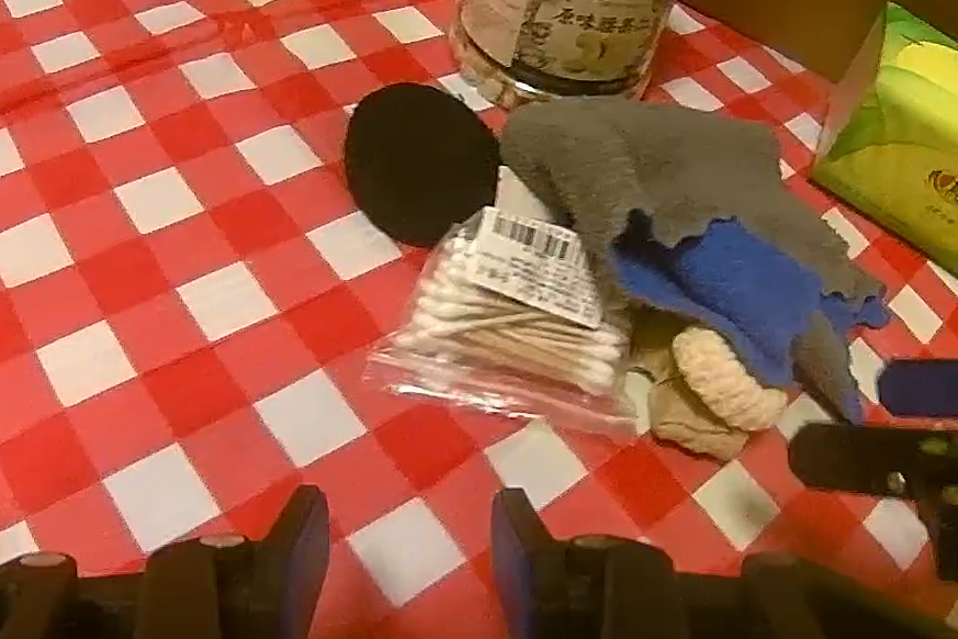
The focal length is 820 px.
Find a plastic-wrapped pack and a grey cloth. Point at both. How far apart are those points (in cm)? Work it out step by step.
Plastic-wrapped pack: pixel (511, 332), depth ~ 27.0 cm
Grey cloth: pixel (597, 164), depth ~ 26.3 cm
Difference in the image plane ~ 6.2 cm
Depth difference = 27.0 - 26.3 = 0.7 cm
Distance = sqrt(difference in the image plane**2 + depth difference**2) = sqrt(6.2**2 + 0.7**2) = 6.2 cm
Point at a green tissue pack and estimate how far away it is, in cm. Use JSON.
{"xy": [932, 144], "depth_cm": 32.4}
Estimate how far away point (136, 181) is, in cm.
30.4
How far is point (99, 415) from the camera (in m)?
0.245
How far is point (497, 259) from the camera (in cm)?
26.9
